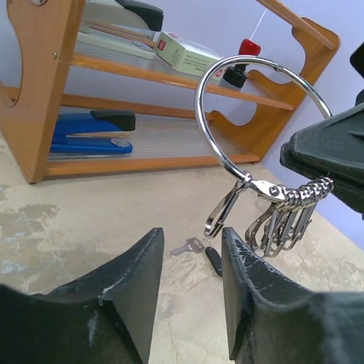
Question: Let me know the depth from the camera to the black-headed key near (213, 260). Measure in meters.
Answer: 0.375 meters

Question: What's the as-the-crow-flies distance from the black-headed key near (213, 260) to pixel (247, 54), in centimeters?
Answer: 34.9 centimeters

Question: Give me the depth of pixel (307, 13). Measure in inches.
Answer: 24.5 inches

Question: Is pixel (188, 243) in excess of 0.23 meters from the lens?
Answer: Yes

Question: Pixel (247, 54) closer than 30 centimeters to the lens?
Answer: No

